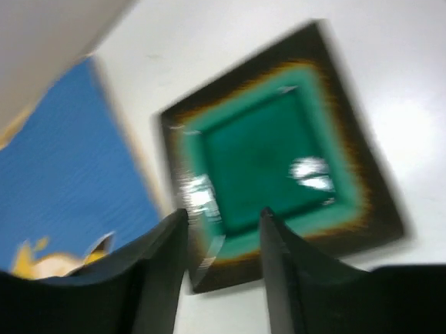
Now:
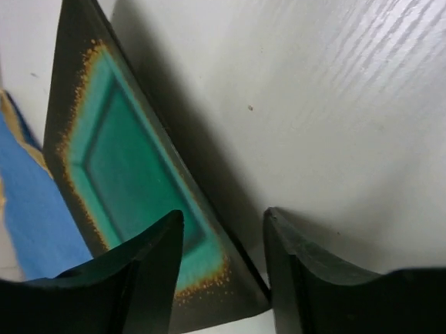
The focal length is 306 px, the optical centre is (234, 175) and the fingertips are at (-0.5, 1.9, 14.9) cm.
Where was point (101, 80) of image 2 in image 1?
[280, 82]
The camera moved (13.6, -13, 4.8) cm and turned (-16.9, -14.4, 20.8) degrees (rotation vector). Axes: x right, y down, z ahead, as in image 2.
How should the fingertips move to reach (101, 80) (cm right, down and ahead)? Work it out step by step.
Match in image 1: (280, 82)
Lens distortion: small
Corrected for the turn = (280, 82) rotated by (16.9, 14.4, -20.8) degrees = (312, -68)
Parallax in x = 312 − 101 = 211 px
Pixels from centre = 312 − 234 = 78 px
Depth = (focal length × move right − pixels from centre × move ahead) ÷ parallax = (306 × 13.6 − 78 × 4.8) ÷ 211 = (4161.6 − 374.4) ÷ 211 = 3787.2 ÷ 211 = 17.9 cm
Right of the camera = (x − centre x) × depth ÷ focal length = (101 − 234) × 17.9 ÷ 306 = -7.8 cm
Down from the camera = (y − centre y) × depth ÷ focal length = (80 − 175) × 17.9 ÷ 306 = -5.6 cm
From the fingertips = (right, down, depth) − fingertips = (-7.8, -5.6, 17.9) − (-0.5, 1.9, 14.9) = (-7.3, -7.5, 3.0) cm
Between the fingers? no
